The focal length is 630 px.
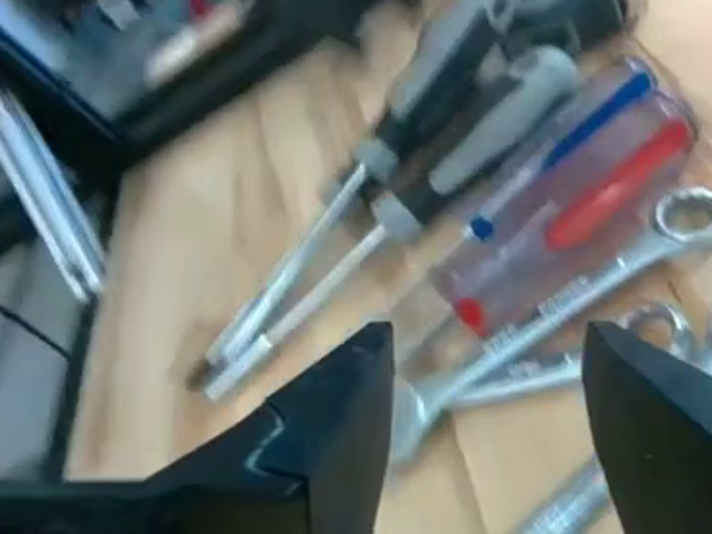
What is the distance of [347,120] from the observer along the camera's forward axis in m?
0.346

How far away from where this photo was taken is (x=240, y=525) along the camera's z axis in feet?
0.156

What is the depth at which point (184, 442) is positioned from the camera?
27.5 cm

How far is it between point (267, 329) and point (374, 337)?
0.621 ft

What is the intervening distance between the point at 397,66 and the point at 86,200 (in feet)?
0.746

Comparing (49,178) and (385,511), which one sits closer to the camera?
(385,511)

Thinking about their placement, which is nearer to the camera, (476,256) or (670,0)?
(476,256)

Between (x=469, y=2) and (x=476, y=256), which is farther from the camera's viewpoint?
(x=469, y=2)

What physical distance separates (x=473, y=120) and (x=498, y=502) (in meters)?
0.140

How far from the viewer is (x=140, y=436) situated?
0.294 metres

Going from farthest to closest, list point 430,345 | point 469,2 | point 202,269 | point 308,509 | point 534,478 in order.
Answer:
1. point 202,269
2. point 469,2
3. point 430,345
4. point 534,478
5. point 308,509

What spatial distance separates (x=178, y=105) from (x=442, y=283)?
29.9 cm

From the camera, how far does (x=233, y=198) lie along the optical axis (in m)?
0.368

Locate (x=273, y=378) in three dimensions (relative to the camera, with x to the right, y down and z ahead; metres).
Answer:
(-0.032, 0.045, 0.265)

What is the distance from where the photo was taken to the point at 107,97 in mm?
463

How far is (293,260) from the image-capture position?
0.291 m

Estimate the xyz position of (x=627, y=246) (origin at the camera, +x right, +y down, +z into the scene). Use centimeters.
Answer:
(8.7, -0.6, 19.3)

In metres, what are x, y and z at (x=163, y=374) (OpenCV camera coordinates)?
(-0.088, 0.049, 0.311)

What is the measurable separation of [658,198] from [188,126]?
0.340m

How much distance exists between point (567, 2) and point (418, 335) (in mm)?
151

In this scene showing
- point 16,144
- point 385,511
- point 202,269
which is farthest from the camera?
point 16,144

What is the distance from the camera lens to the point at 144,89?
483 mm

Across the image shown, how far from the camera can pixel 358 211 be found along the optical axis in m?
0.280
